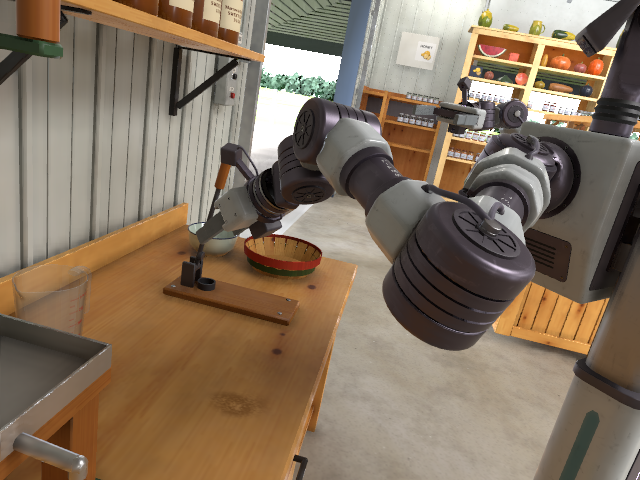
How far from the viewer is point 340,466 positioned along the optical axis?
1679 mm

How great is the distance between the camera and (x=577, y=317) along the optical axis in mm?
2756

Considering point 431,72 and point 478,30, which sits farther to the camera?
point 431,72

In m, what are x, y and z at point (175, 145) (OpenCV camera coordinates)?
(-0.485, -0.317, 1.576)

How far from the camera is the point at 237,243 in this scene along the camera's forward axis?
5.335 feet

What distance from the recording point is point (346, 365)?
91.14 inches

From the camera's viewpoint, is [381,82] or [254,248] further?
[381,82]

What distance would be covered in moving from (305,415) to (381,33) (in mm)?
7011

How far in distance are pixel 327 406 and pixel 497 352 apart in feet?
4.12

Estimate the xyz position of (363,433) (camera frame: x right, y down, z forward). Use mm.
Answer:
(173, 769, 1867)

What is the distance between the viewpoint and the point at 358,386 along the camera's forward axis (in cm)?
216.5

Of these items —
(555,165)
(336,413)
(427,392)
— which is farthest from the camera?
(427,392)

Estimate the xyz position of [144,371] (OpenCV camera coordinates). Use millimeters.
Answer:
(-326, 244, 872)

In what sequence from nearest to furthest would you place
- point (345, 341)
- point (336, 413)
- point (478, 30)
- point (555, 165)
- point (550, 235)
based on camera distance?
point (555, 165) < point (550, 235) < point (336, 413) < point (345, 341) < point (478, 30)

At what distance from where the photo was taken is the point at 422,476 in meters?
1.71

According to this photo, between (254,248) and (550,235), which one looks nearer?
(550,235)

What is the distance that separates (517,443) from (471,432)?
19.4cm

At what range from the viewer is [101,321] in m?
1.01

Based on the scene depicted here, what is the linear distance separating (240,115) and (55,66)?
3.836 ft

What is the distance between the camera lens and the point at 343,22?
877.9 centimetres

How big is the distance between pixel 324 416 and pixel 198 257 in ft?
3.47

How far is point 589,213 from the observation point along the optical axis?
0.68 metres

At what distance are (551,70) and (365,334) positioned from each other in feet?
16.75
